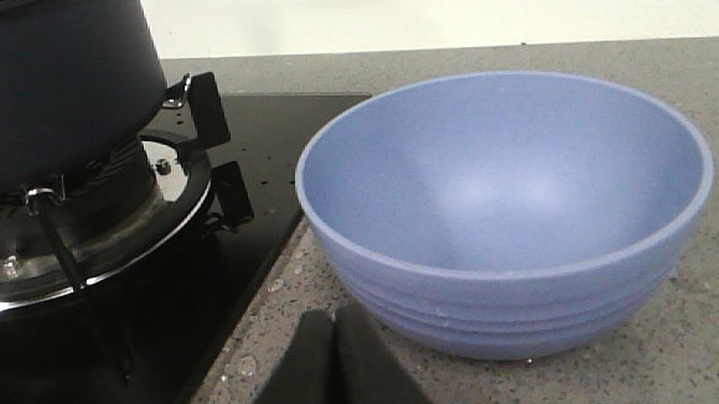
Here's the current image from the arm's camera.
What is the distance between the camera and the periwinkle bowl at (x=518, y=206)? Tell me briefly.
Approximately 11.6 inches.
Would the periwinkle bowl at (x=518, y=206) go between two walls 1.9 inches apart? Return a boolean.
False
